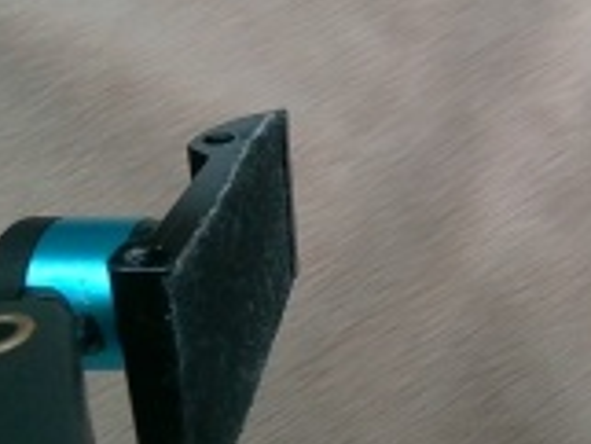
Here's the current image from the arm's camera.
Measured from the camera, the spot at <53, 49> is 24.7 centimeters away.
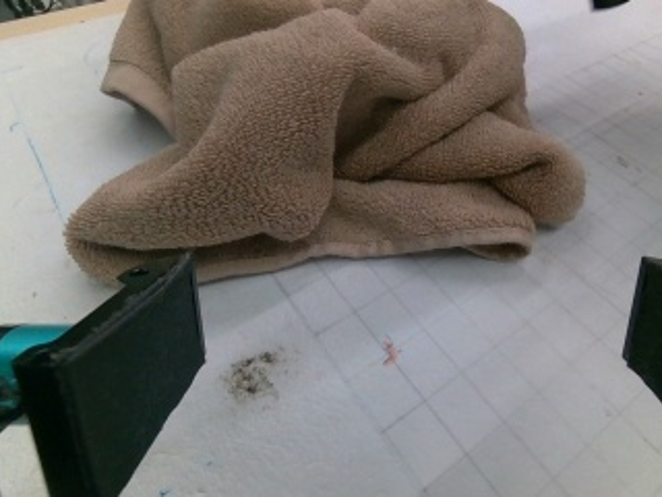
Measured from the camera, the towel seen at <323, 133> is 18.2 centimeters away.
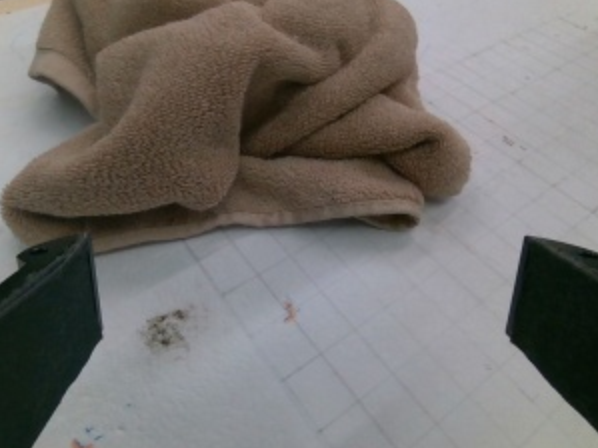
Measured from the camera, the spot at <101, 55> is 19.8 centimeters away.
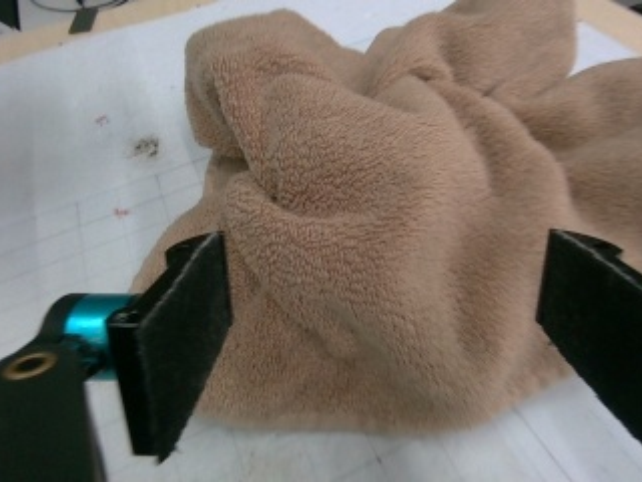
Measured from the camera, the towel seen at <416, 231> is 14.1 centimeters away.
